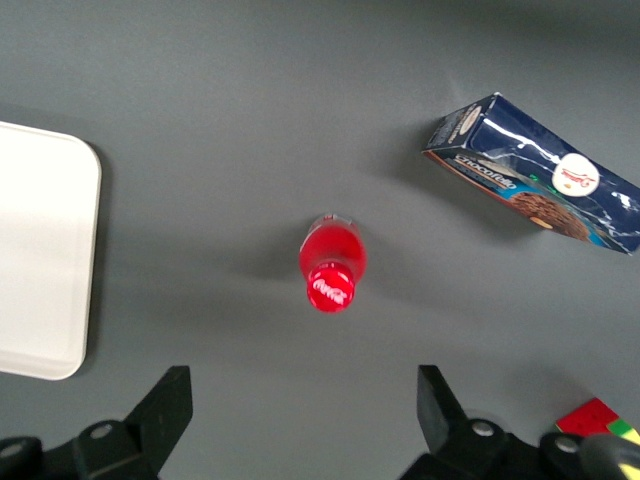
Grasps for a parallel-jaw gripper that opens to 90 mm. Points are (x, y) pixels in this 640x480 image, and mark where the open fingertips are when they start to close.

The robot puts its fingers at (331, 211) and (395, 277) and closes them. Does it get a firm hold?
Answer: No

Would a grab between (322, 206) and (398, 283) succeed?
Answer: No

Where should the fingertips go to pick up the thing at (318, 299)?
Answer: [[292, 267], [369, 264]]

